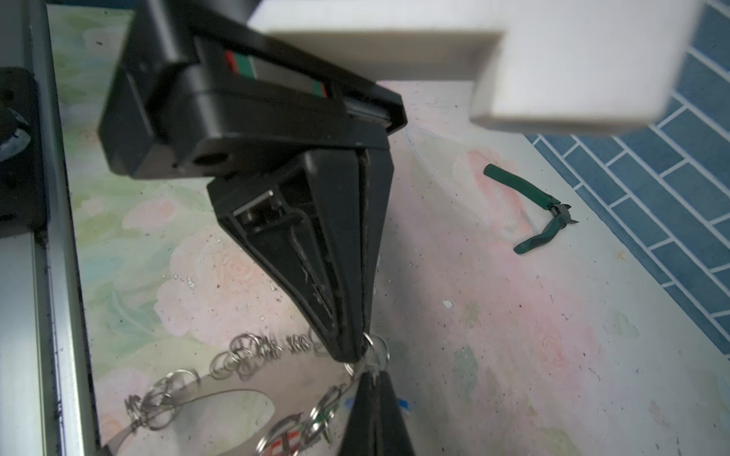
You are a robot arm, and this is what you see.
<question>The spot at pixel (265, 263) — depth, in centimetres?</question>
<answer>11.0 centimetres.</answer>
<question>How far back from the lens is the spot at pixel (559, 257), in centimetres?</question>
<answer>39.8 centimetres.</answer>
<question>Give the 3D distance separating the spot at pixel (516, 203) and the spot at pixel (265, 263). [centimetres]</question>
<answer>43.5 centimetres.</answer>
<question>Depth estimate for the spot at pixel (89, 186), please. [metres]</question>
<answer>0.250 metres.</answer>
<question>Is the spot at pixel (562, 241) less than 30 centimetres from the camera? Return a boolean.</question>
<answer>False</answer>
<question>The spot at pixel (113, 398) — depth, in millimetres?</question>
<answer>186 millimetres.</answer>
